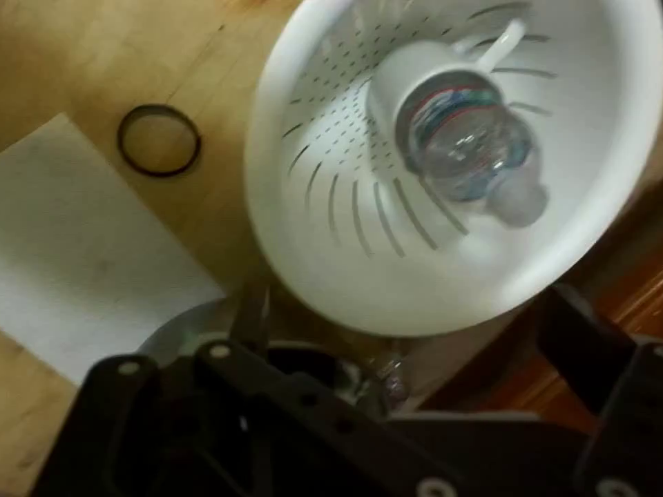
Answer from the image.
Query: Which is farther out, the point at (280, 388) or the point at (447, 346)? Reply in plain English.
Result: Given the point at (280, 388) and the point at (447, 346), the farther one from the lens is the point at (447, 346).
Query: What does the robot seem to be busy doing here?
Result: Possibly sorting or moving kitchen items
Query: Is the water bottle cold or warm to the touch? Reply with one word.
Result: Unknown
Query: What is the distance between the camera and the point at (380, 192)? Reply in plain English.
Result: Seen from the camera, the point at (380, 192) lies at a depth of 41.9 centimeters.
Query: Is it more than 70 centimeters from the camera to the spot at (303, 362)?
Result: No
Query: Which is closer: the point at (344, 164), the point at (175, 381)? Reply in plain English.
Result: Checking the point at (344, 164) against the point at (175, 381), the one with less depth is the point at (175, 381).
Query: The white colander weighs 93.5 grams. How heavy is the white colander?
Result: 93.5 grams
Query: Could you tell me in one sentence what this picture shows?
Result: A black gripper is above a wooden surface with a white colander holding a mug and a clear plastic bottle, next to a dark ring and a white sheet.
